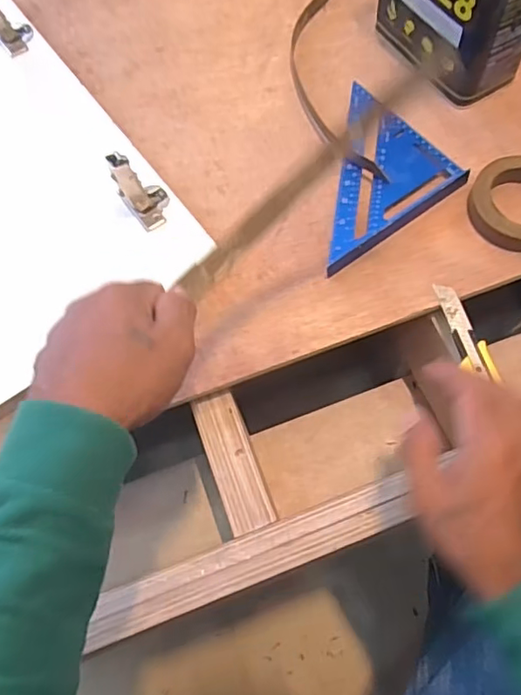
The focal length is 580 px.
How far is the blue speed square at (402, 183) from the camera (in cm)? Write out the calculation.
Edge pixels: (357, 82), (329, 277)
Physical size ~ 20.2 cm
Size in pixels = sqrt((357 - 329)**2 + (277 - 82)**2) = 197 px
Depth = focal length * physical size / size in pixels = 580 * 20.2 / 197 = 59.5 cm
